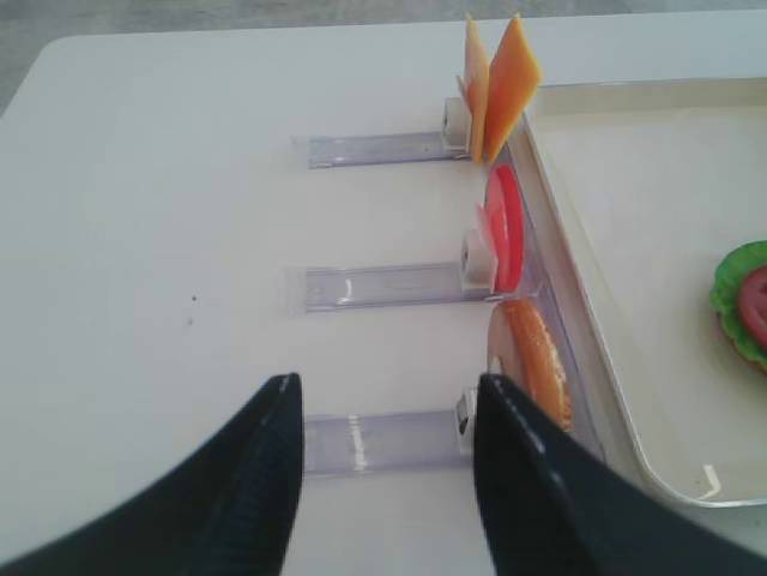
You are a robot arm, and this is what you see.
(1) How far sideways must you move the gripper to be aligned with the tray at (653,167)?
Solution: right: 220 millimeters
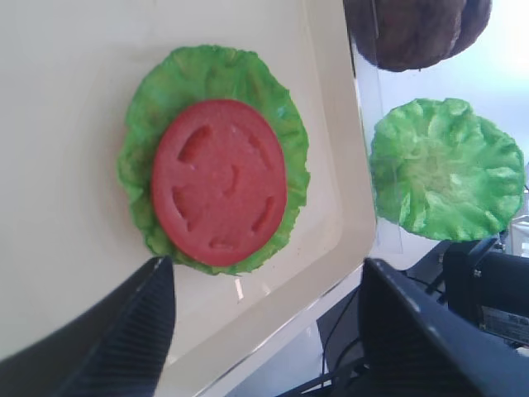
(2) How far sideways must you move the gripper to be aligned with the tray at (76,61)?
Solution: left: 85 millimeters
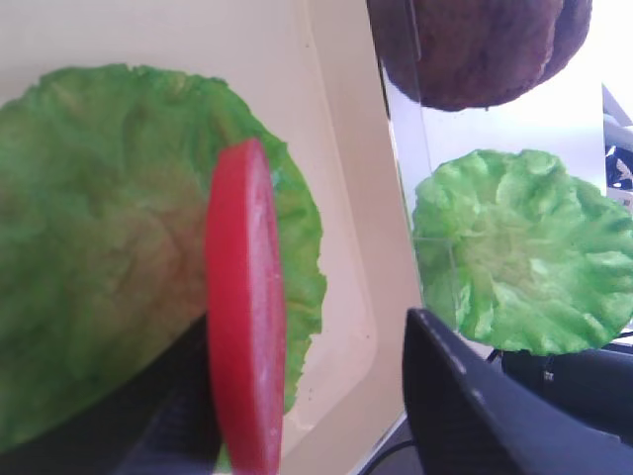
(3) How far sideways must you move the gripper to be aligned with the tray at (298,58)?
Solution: left: 8 millimeters
